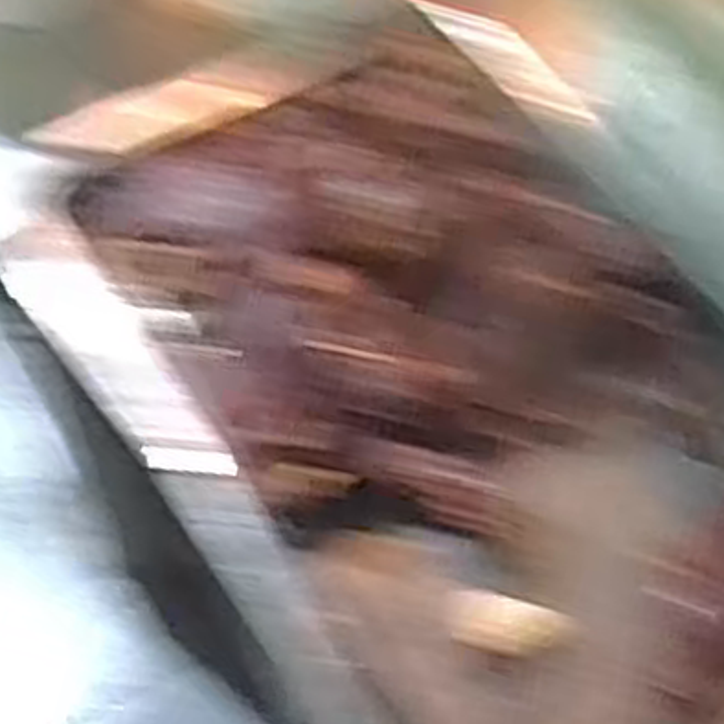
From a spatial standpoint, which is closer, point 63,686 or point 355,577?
point 355,577

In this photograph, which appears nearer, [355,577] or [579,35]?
[355,577]

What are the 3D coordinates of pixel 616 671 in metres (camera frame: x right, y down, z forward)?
(0.150, 0.182, 0.738)

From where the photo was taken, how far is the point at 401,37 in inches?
39.99

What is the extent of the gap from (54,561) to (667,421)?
1.14 m

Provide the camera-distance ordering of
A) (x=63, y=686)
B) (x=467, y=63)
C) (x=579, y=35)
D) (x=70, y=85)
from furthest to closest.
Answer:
(x=63, y=686) → (x=70, y=85) → (x=579, y=35) → (x=467, y=63)

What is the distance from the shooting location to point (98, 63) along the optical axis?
3.992ft

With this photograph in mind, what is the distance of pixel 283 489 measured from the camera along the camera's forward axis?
2.649 ft

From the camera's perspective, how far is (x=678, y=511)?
785 mm

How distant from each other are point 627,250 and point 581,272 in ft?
0.12

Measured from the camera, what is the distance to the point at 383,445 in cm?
82.4

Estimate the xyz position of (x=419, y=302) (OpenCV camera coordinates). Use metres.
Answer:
(0.040, -0.040, 0.882)

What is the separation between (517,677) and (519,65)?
49.4 cm

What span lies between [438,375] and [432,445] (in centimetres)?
4.6

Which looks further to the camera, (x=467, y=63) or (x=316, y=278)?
(x=467, y=63)

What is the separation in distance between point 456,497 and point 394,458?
0.05 meters

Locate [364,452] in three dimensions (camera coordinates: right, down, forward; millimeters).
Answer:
(2, 59, 823)

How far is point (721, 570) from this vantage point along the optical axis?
0.75 m

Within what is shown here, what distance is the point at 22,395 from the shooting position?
5.681ft

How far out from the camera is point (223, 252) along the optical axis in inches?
35.97

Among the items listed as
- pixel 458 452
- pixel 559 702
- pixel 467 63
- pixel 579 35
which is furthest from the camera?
pixel 579 35

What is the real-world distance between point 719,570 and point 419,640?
0.607 feet

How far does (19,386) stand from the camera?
173.0cm
